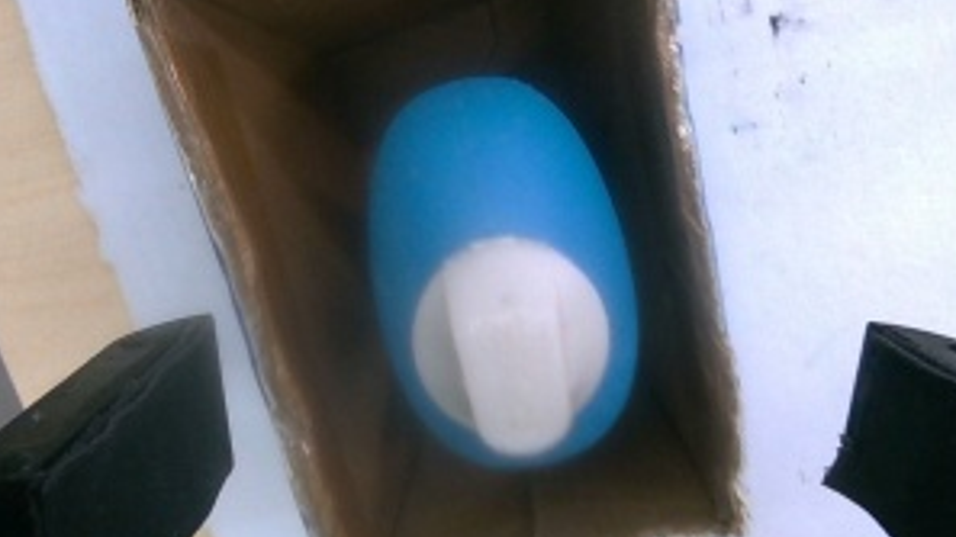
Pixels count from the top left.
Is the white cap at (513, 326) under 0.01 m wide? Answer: No.
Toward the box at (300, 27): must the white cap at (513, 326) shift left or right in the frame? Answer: Left.
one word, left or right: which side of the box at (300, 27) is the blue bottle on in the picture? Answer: Right.
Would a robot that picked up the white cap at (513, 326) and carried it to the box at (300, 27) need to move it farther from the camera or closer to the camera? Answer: Farther.
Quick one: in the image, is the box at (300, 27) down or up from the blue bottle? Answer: Up.
